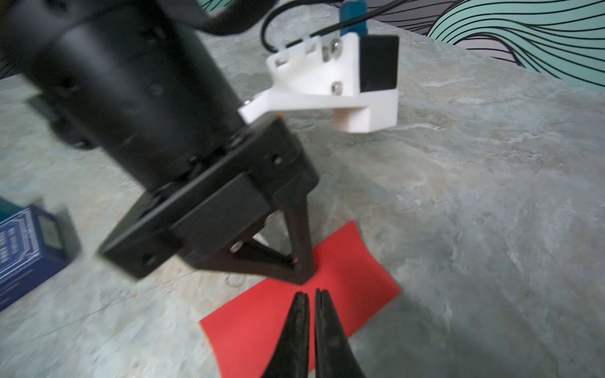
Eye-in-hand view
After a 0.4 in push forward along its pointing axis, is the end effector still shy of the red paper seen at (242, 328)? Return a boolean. True
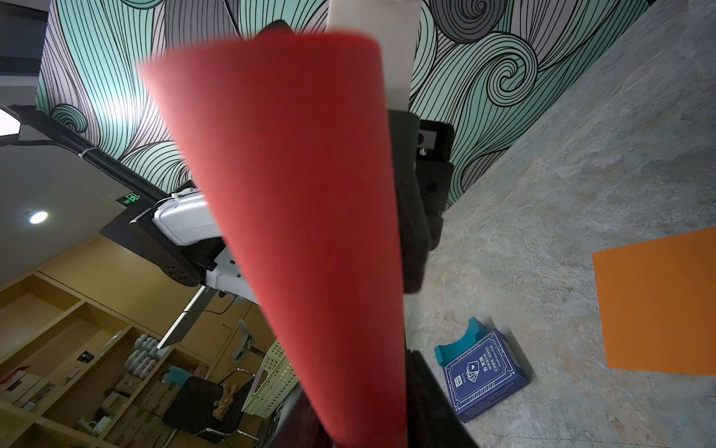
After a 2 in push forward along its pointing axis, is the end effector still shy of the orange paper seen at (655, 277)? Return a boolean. True
